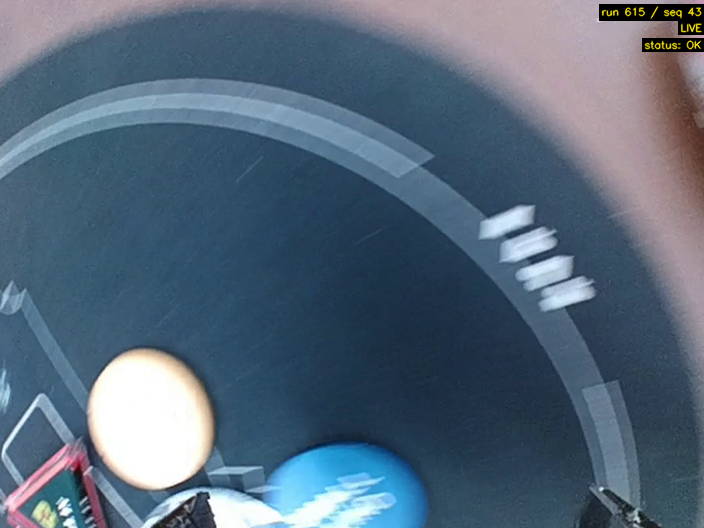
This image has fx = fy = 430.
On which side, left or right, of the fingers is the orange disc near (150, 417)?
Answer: left
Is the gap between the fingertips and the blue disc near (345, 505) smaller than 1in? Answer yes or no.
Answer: no
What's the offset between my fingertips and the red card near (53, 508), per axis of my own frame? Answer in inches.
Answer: left 5.5in / down 1.6in / forward 0.5in
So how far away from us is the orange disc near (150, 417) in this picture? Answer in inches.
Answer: ~5.0in
